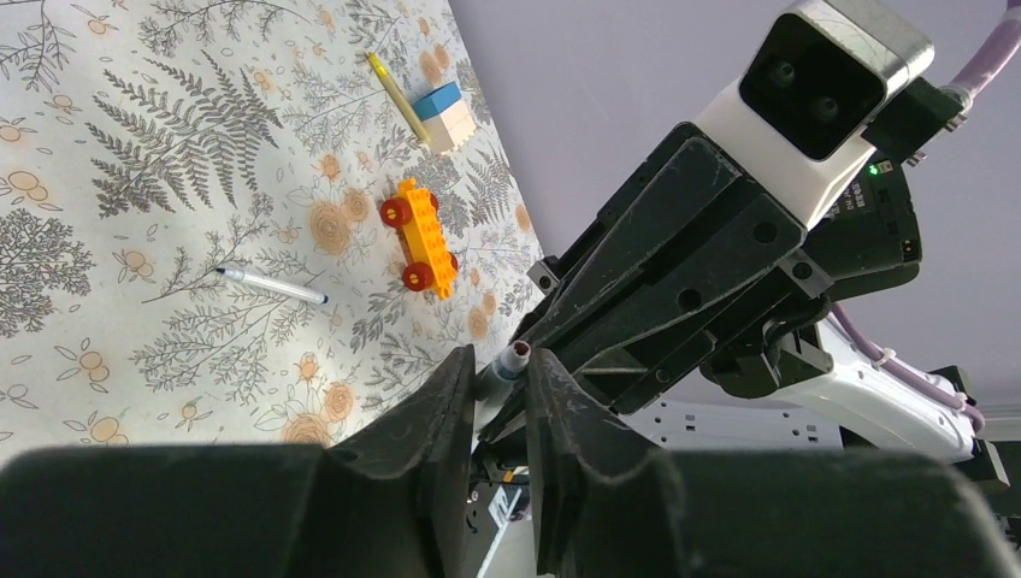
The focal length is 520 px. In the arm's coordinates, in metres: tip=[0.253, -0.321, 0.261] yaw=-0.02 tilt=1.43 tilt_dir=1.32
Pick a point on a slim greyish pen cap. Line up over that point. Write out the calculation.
Slim greyish pen cap: pixel (513, 358)
Where the gripper would land: (94, 432)
Offset right in the picture ≈ -0.017 m, ignoring height (the point only appears right of the landing spot because of the viewpoint)
Offset up in the picture ≈ -0.006 m, ignoring height (the point only appears above the landing spot because of the viewpoint)
Picture right, in the arm's axes = (cos(yaw), sin(yaw)) = (cos(-0.02), sin(-0.02)) = (1.000, -0.020)
Picture up, in the arm's axes = (-sin(yaw), cos(yaw)) = (0.020, 1.000)
Move = offset right × picture right + offset up × picture up = -0.017 × (1.000, -0.020) + (-0.006) × (0.020, 1.000) = (-0.017, -0.006) m
Target = tip + move = (0.253, -0.321) + (-0.017, -0.006) = (0.236, -0.327) m
Distance to move = √((-0.017)² + (-0.006)²) = 0.018 m
Already lined up (within 0.02 m)? 0.018 < 0.02, so yes
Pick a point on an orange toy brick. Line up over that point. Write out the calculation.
Orange toy brick: pixel (418, 236)
Where the gripper would land: (94, 432)
Offset right in the picture ≈ 0.197 m
Offset up in the picture ≈ 0.210 m
Picture right, in the arm's axes = (cos(yaw), sin(yaw)) = (cos(-0.02), sin(-0.02)) = (1.000, -0.020)
Picture up, in the arm's axes = (-sin(yaw), cos(yaw)) = (0.020, 1.000)
Move = offset right × picture right + offset up × picture up = 0.197 × (1.000, -0.020) + 0.210 × (0.020, 1.000) = (0.201, 0.206) m
Target = tip + move = (0.253, -0.321) + (0.201, 0.206) = (0.454, -0.115) m
Distance to move = √(0.201² + 0.206²) = 0.288 m
Already lined up (within 0.02 m)? 0.288 ≥ 0.02, so no
